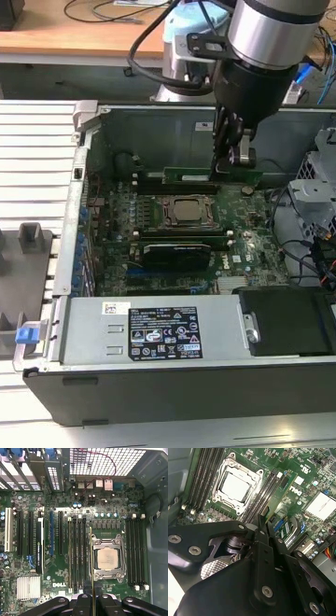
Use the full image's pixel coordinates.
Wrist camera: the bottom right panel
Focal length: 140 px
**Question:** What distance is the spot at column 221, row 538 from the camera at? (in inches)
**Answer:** 3.9 inches.

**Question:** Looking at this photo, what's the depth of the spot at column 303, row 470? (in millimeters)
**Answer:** About 236 millimeters.

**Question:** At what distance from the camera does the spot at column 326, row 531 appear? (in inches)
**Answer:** About 11.5 inches.

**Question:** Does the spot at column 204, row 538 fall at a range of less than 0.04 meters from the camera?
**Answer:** no

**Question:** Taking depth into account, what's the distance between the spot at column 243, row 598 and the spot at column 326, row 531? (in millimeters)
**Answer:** That's roughly 282 millimeters.

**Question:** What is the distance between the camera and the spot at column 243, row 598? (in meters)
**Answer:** Its depth is about 0.064 meters.

